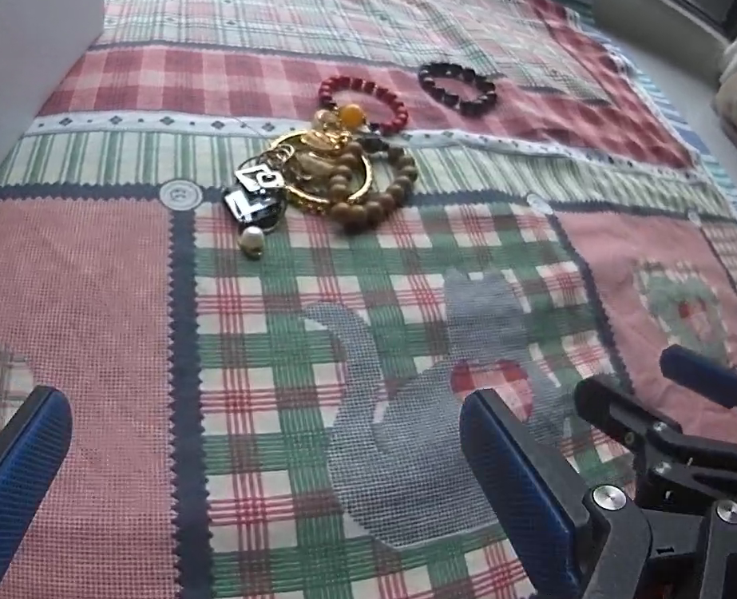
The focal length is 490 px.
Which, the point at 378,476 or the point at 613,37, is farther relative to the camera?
the point at 613,37

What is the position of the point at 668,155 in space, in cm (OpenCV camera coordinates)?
(36.8, -15.5, 49.3)

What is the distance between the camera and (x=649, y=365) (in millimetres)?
288

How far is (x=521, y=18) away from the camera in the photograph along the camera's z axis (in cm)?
60.5

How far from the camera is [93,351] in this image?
188mm

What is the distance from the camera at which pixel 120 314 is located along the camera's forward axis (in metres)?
0.201

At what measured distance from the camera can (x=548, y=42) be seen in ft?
1.914

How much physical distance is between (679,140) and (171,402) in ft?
2.194

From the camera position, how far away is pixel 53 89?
0.260 m

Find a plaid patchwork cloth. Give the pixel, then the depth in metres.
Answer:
[348, 366], 0.225 metres

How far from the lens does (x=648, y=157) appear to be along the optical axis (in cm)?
46.9

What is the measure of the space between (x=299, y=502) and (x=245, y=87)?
0.903ft

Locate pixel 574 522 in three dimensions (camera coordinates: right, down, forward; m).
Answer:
(0.037, 0.038, 0.074)

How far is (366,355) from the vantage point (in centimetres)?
23.0

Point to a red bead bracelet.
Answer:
(362, 95)

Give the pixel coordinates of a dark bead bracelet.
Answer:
(457, 86)

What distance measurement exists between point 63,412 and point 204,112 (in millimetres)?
249

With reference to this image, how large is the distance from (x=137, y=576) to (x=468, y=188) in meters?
0.286

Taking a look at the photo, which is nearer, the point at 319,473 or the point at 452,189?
the point at 319,473

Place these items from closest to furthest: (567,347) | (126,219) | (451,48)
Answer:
(126,219)
(567,347)
(451,48)
